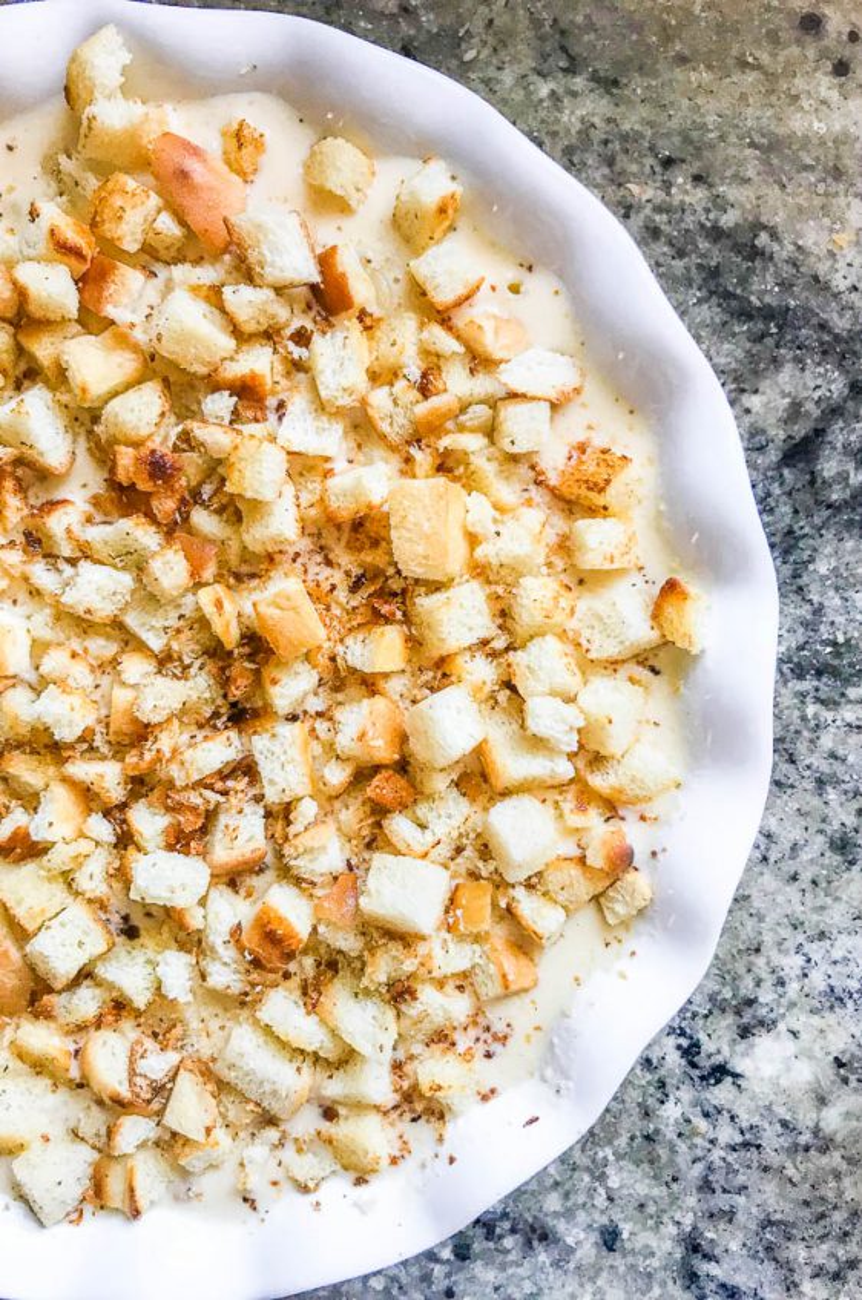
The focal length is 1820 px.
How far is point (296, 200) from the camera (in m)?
0.383
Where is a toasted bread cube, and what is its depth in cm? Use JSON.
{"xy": [197, 187], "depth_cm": 37.1}
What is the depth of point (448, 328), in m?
0.383
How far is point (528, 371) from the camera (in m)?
0.381
